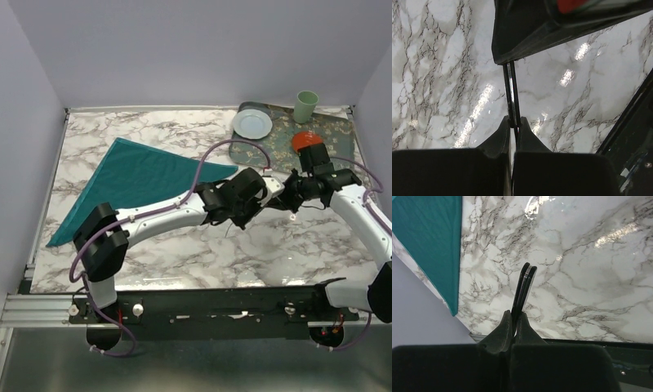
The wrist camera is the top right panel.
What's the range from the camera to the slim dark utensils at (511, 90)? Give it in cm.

I'd say 11.8 cm.

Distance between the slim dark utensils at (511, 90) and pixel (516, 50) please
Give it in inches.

Around 1.4 in, point to point.

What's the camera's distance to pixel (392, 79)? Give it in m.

Roughly 0.248 m from the viewpoint.

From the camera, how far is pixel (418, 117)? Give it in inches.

That's 10.2 in.

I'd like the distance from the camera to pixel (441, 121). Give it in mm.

261 mm or so.

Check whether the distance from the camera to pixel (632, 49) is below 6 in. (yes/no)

No

